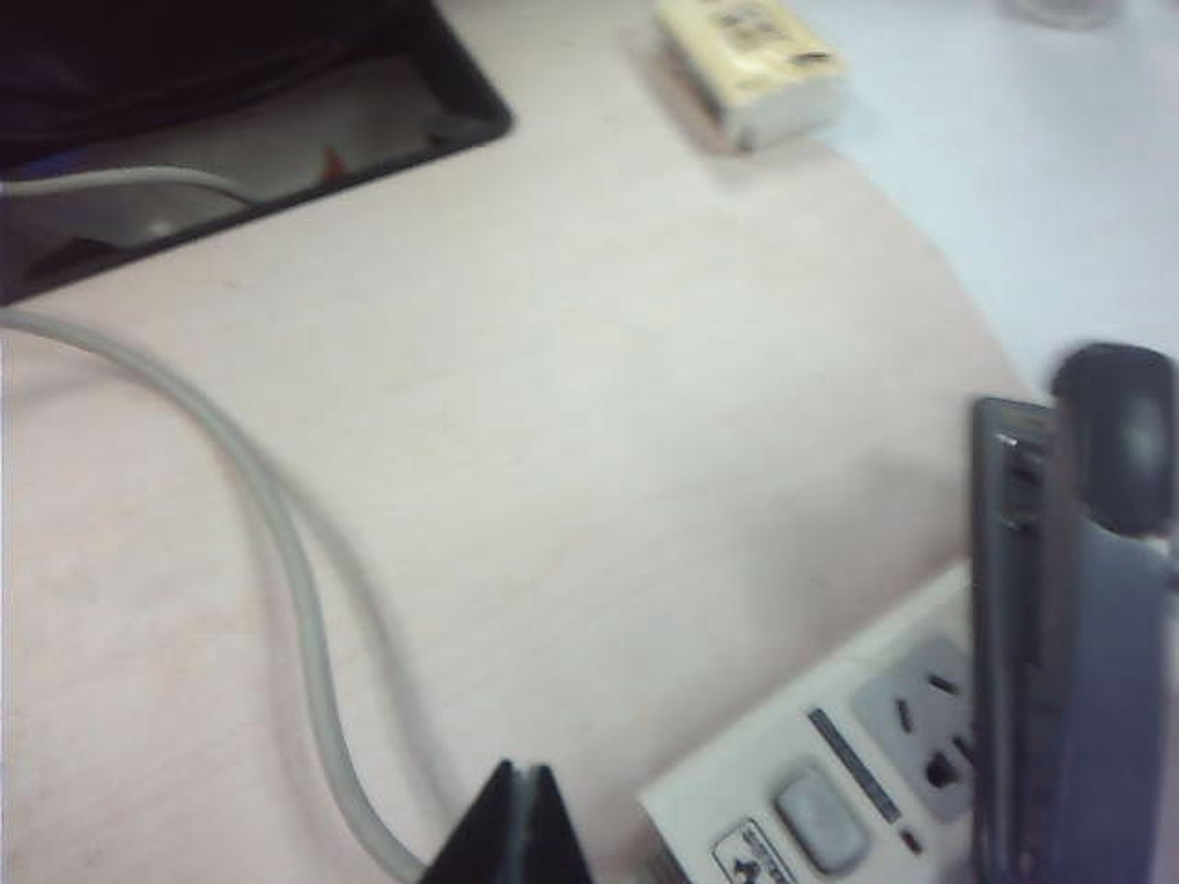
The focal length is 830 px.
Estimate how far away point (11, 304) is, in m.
0.310
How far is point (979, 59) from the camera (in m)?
0.389
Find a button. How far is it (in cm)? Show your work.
Position in the image: (822, 822)
Endpoints: (796, 840), (847, 801)
Apparent span = √((847 − 796)² + (840 − 801)²) = 64 px
Physical span ≈ 1.5 cm
Distance from the camera = focal length × physical span ÷ apparent span = 830 × 1.5 ÷ 64 = 19.5 cm
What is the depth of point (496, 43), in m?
0.392
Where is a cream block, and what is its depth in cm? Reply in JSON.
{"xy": [752, 65], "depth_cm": 34.1}
